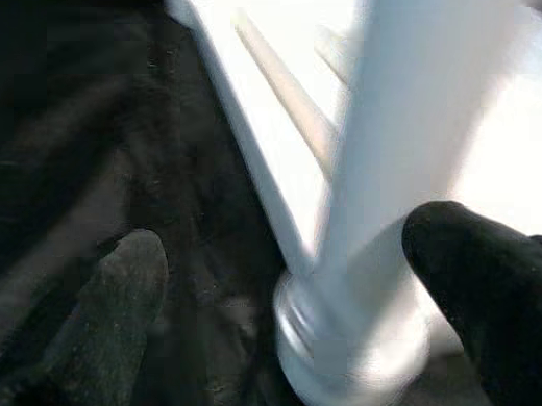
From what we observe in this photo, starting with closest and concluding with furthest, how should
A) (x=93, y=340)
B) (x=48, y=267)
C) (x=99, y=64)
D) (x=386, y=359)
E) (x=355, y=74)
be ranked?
(x=93, y=340) < (x=355, y=74) < (x=386, y=359) < (x=48, y=267) < (x=99, y=64)

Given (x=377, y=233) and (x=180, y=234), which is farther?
(x=180, y=234)

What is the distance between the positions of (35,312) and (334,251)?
77mm

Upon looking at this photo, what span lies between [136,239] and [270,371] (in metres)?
0.108

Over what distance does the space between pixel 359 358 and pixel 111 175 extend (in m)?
0.199

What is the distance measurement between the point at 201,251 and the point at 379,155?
0.148 metres

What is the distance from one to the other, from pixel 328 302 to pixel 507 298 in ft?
0.212

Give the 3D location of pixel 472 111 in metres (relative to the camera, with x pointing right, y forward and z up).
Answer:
(0.042, 0.089, 0.019)

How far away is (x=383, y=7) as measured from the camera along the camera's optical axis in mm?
82

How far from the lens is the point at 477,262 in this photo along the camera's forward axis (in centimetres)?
7.9

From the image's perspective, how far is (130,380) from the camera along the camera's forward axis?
0.081 metres

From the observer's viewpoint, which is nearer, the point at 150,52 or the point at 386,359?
the point at 386,359

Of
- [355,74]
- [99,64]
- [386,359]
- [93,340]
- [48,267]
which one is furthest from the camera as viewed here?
[99,64]

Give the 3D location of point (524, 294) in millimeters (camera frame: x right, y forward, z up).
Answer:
(40, 68, -14)

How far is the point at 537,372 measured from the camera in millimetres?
65

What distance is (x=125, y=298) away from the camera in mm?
79

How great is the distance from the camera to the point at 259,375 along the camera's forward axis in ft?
0.580

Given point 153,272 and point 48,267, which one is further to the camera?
point 48,267

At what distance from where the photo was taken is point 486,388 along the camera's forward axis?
0.076 m

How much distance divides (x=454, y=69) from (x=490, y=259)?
3.7cm

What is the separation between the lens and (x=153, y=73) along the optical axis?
0.375 meters

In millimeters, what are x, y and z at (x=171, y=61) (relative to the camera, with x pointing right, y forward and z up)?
(-94, 391, 133)

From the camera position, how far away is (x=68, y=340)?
0.061 meters
